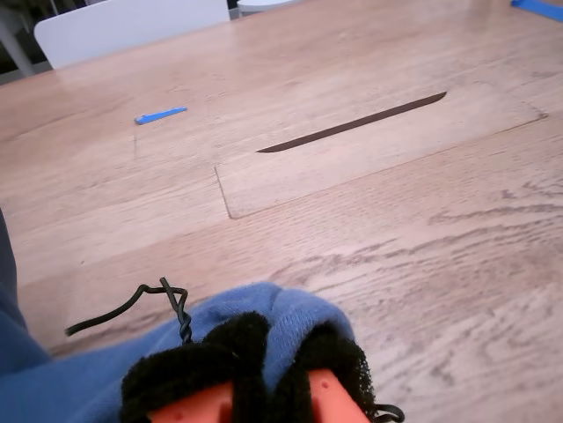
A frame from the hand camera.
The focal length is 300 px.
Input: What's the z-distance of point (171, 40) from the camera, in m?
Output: About 0.65 m from the camera.
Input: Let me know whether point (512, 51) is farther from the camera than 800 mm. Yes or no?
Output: No
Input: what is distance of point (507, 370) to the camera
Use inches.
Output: The camera is 6 in from point (507, 370).
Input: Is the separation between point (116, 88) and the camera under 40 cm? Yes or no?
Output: No
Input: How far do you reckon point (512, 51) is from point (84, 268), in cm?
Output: The distance is about 51 cm.
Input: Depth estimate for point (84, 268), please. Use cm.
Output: 24 cm, roughly.
